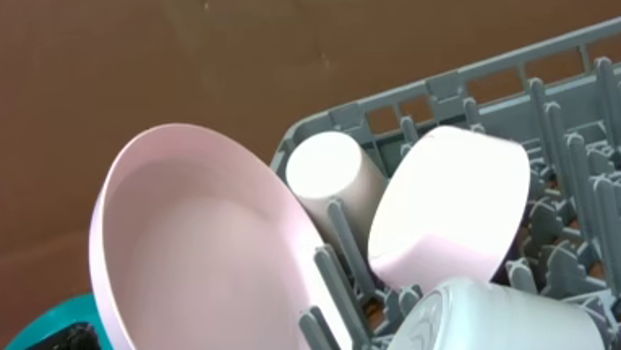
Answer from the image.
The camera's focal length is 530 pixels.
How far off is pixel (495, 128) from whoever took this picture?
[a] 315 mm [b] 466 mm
b
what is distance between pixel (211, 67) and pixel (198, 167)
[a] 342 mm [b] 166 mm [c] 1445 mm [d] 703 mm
a
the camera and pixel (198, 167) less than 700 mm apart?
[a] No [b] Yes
b
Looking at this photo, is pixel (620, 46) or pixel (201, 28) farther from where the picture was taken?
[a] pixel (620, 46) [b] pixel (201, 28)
b
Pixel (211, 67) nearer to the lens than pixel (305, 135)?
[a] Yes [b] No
b
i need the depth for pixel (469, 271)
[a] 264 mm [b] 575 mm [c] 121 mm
a
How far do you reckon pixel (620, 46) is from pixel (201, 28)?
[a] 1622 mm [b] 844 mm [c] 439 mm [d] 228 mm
c
